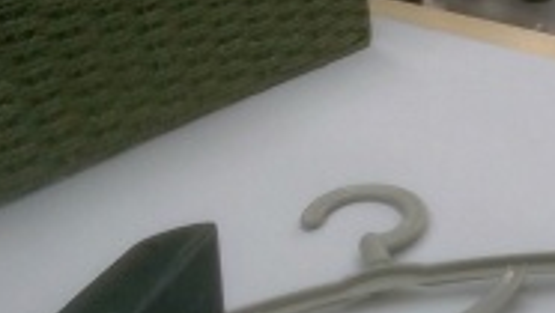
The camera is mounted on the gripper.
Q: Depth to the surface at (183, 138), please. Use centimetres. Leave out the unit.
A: 43.7
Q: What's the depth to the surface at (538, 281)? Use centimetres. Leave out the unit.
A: 26.9
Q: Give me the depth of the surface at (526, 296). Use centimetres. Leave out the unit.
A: 26.3
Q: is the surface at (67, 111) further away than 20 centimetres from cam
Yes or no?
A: yes
